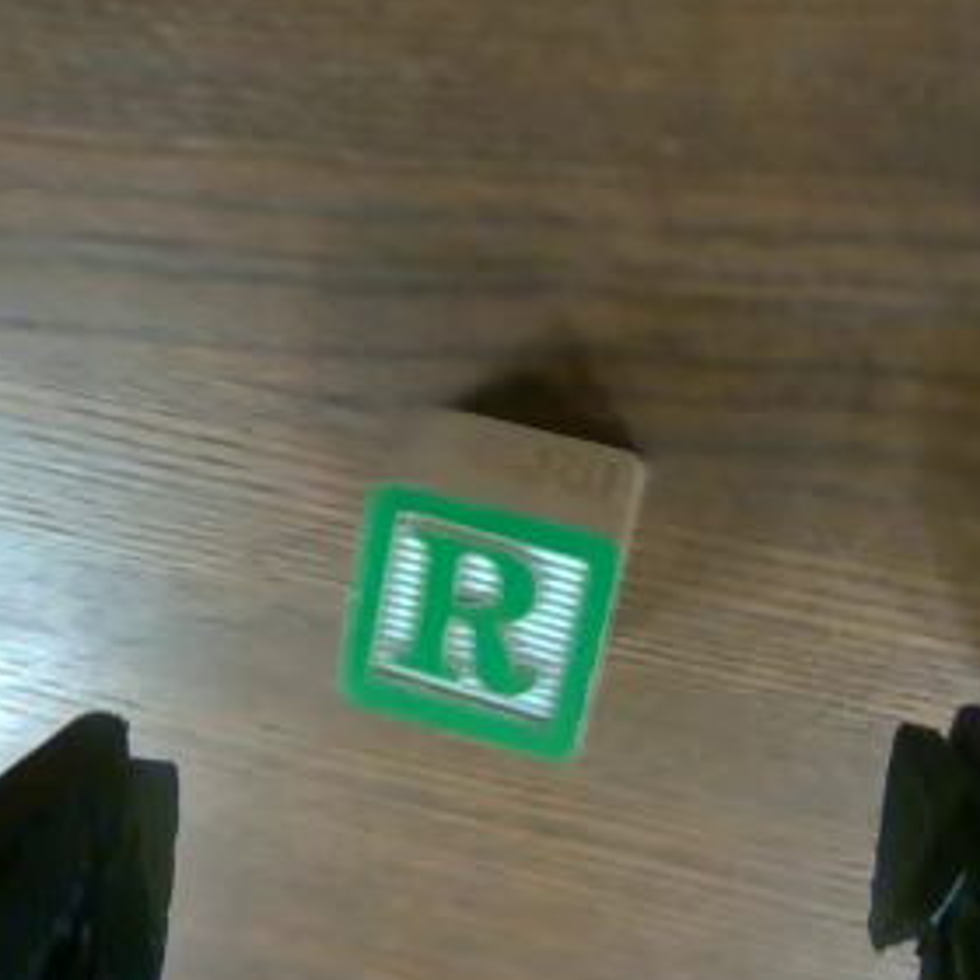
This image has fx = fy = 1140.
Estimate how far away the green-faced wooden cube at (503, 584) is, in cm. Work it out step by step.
True size: about 2.9 cm
Opposite edges: (365, 553), (611, 609)
Apparent size = sqrt((611 - 365)^2 + (609 - 553)^2) = 252 px
Depth = focal length * true size / apparent size = 1140 * 2.9 / 252 = 13.1 cm
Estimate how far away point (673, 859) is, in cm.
16.9
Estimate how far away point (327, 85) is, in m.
0.15
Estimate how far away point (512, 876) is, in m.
0.18
